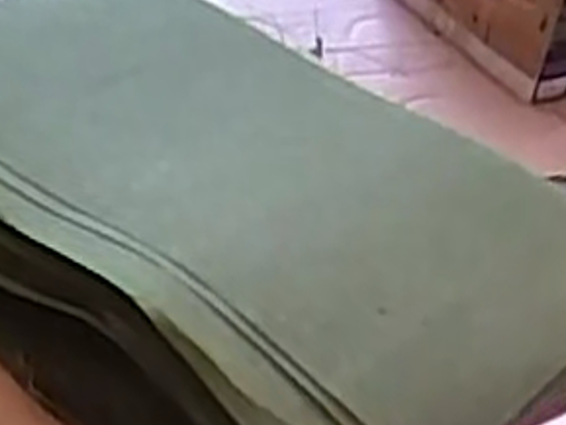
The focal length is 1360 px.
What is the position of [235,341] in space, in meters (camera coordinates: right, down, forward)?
(-0.030, 0.083, 0.875)

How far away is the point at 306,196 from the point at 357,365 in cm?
15.1

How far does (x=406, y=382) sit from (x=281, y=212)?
0.16 metres

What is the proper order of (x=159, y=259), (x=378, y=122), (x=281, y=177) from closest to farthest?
(x=159, y=259), (x=281, y=177), (x=378, y=122)

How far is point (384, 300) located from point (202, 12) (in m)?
0.37

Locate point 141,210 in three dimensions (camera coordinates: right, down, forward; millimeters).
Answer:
(-97, -1, 937)

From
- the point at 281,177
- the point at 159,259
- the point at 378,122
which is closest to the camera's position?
the point at 159,259

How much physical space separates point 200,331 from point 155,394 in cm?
5.0

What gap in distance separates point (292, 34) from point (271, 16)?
3.0 cm

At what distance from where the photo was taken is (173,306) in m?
0.88

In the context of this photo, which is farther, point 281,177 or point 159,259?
point 281,177

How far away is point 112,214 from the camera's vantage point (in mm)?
944

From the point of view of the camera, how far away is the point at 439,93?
138.8cm

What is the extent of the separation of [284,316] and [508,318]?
0.18 meters

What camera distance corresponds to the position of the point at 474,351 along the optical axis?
94.1 cm

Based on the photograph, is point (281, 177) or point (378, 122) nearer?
point (281, 177)

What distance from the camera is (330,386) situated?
34.07 inches

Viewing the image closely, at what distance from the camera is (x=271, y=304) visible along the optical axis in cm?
89.0

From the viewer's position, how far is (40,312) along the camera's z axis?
0.94 meters

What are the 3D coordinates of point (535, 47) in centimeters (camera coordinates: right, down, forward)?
(24.5, -16.1, 136.4)

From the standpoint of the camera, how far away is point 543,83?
1386mm

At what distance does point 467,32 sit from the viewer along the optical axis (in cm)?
139.2
